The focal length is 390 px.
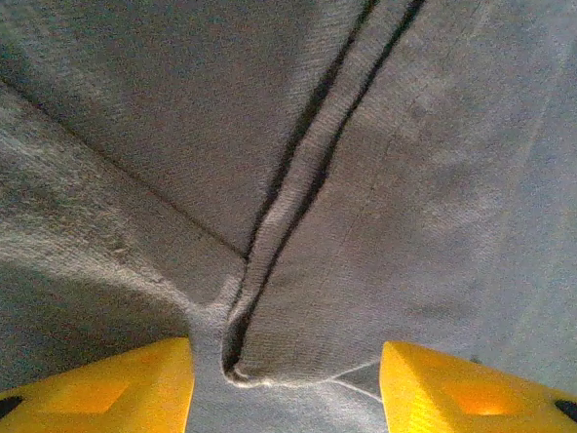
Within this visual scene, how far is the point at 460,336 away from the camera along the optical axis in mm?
161

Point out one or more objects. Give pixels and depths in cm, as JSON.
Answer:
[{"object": "t-shirt", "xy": [409, 177], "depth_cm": 10.6}]

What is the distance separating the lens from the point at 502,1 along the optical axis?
0.306ft

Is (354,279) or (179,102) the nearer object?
(179,102)

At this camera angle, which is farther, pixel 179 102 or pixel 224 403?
pixel 224 403

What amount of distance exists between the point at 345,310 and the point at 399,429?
0.039 m

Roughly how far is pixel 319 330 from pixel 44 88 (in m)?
0.090

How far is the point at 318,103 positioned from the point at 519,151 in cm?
7.5

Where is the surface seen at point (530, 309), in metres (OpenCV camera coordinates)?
(0.112, 0.043, 0.179)

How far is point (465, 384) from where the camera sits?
72 mm

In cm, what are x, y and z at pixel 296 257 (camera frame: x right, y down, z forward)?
(0.2, 1.1, 10.1)

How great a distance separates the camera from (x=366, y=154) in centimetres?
9.7

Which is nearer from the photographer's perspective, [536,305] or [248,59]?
[248,59]

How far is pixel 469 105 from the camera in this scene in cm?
10.3

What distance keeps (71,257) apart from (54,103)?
3.0cm

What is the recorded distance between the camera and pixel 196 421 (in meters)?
0.114

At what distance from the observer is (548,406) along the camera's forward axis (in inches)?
2.48

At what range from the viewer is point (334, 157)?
9.3 centimetres
